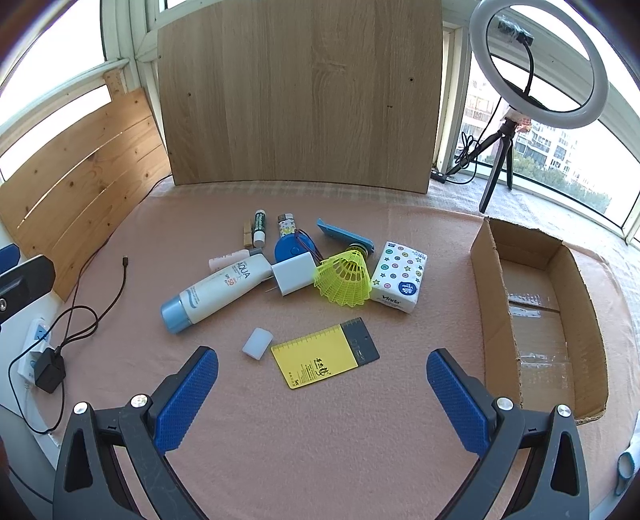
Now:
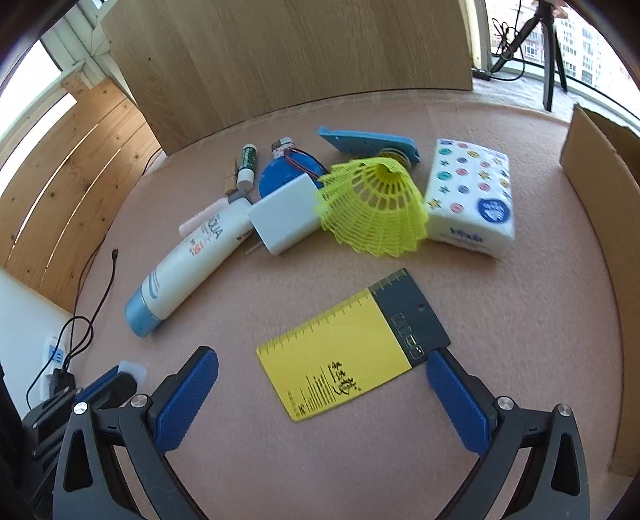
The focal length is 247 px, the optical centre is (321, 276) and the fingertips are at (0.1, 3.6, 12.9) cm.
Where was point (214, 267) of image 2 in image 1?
[239, 295]
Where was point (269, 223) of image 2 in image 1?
[283, 277]
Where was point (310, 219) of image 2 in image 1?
[307, 279]
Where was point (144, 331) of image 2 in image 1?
[177, 329]
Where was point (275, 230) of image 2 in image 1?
[285, 282]
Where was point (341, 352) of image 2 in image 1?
[321, 354]
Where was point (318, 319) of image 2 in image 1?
[310, 336]
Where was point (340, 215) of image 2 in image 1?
[324, 280]
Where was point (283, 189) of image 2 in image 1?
[294, 259]
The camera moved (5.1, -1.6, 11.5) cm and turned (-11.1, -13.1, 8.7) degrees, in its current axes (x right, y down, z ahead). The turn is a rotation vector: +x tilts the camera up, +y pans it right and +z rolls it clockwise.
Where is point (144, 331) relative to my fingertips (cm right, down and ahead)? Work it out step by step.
Match in image 1: (177, 329)
Lens distortion: too large to triangulate
Estimated depth ≈ 16.2 cm
Right of the camera ≈ -14.6 cm
Down from the camera ≈ 4.5 cm
Offset = (right, down, depth) − fingertips = (-14.6, 4.5, 16.2) − (0.1, 3.6, 12.9) = (-14.7, 0.9, 3.3) cm
Would closing now pinch that exact spot? no
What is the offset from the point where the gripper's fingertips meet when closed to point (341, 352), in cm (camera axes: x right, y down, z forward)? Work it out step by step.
Match in image 1: (321, 354)
Lens distortion: small
Corrected for the turn = (321, 354) rotated by (11.1, 13.1, -8.7) degrees = (385, 300)
Shift in y = 300 − 352 = -52 px
Pixels from centre = 300 − 276 = 24 px
Depth = (focal length × move down − pixels from centre × move ahead) ÷ shift = (247 × (-1.6) − 24 × 11.5) ÷ (-52) = (-395.2 − 276) ÷ (-52) = -671.2 ÷ (-52) = 12.9 cm
Right of the camera = (x − centre x) × depth ÷ focal length = (341 − 321) × 12.9 ÷ 247 = 1.0 cm
Down from the camera = (y − centre y) × depth ÷ focal length = (352 − 276) × 12.9 ÷ 247 = 4.0 cm
Offset = (right, down, depth) − fingertips = (1.0, 4.0, 12.9) − (0.1, 3.6, 12.9) = (0.9, 0.4, 0.0) cm
Would closing now pinch that exact spot? yes
